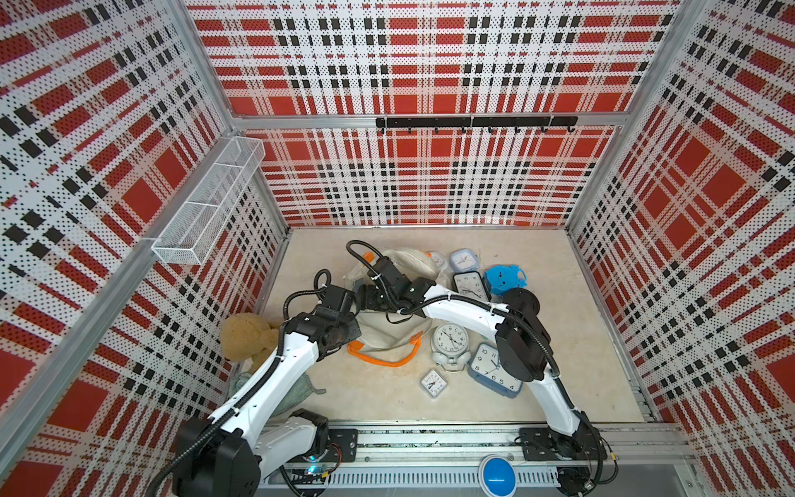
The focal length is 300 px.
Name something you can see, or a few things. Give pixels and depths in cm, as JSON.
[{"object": "white wire mesh shelf", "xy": [191, 237], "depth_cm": 69.4}, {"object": "blue round button", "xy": [496, 472], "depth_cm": 69.0}, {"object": "aluminium base rail", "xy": [389, 457], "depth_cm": 74.3}]
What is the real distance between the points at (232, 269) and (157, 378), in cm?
35.7
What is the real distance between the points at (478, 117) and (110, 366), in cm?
103.2
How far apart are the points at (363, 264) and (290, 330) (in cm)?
20.9
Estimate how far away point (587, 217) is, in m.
1.17
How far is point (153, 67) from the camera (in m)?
0.66
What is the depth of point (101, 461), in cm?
54.3
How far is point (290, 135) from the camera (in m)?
0.96
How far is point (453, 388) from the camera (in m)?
0.84
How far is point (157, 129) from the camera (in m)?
0.67
